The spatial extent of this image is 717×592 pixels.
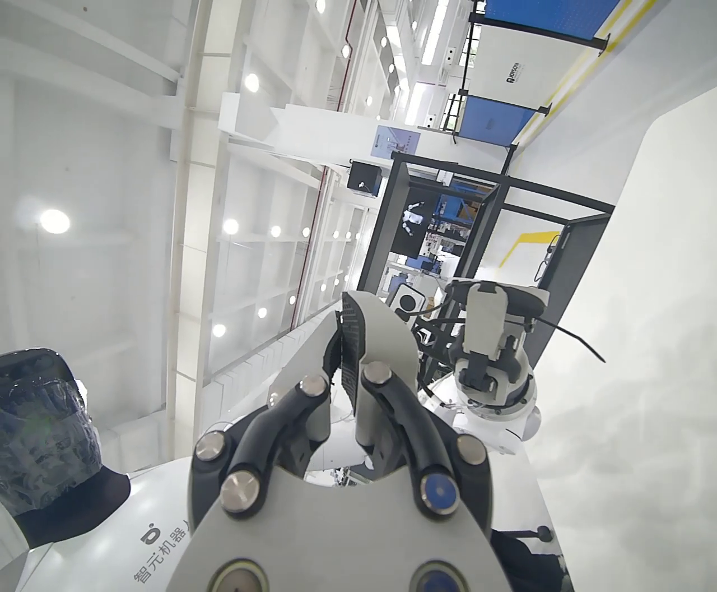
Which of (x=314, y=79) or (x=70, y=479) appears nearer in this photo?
(x=70, y=479)

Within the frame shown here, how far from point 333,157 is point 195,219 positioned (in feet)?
5.712

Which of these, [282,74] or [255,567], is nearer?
[255,567]

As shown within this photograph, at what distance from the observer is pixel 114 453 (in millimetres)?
2790

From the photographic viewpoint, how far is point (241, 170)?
128.08 inches

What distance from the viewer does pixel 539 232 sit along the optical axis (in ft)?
7.249

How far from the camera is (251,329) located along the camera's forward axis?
14.438ft

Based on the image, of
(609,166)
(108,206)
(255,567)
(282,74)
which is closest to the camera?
(255,567)

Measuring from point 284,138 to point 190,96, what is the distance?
3.579 ft

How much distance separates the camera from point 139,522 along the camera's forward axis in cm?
29.6

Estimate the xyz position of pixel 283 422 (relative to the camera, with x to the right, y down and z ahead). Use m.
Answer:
(-0.018, 0.035, 0.073)

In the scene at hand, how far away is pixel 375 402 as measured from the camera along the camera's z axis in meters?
0.082

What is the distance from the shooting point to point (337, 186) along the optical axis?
4854mm

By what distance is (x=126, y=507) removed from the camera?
314 mm

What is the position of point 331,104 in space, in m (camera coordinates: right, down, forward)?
(-0.331, -3.070, 4.336)

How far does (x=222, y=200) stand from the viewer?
297.1cm

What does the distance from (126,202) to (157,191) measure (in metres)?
0.316

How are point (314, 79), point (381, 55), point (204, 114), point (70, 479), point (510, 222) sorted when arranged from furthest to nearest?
1. point (381, 55)
2. point (314, 79)
3. point (510, 222)
4. point (204, 114)
5. point (70, 479)

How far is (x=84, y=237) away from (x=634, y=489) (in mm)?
3266

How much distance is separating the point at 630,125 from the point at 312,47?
13.254ft

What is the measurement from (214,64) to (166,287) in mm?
2361

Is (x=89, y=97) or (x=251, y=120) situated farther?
(x=251, y=120)

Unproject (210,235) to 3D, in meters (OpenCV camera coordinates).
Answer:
(-1.502, -0.598, 2.879)
